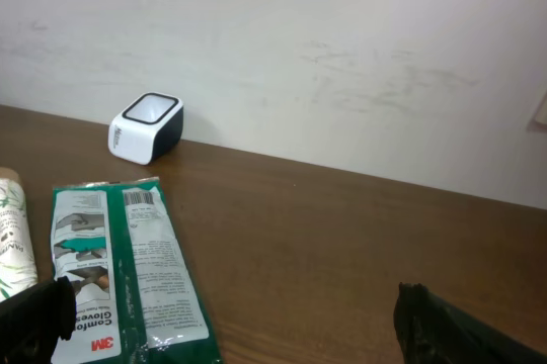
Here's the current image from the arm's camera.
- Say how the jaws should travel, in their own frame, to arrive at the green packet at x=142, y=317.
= Left: 7.0 centimetres, down: 14.5 centimetres, forward: 12.7 centimetres.
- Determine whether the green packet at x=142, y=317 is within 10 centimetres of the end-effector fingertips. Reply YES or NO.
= NO.
